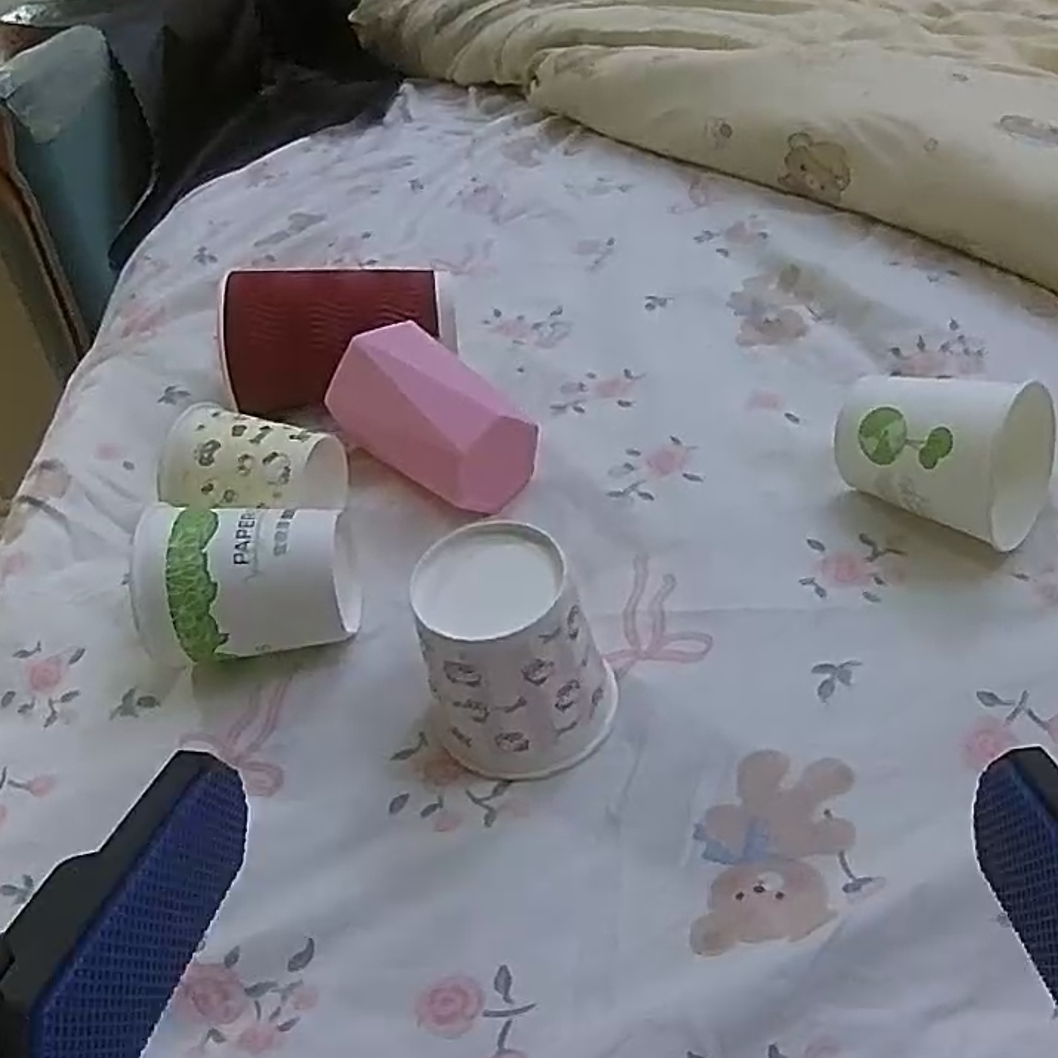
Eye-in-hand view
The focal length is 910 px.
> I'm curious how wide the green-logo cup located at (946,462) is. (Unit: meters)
0.060 m
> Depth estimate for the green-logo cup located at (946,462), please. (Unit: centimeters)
33.8 cm
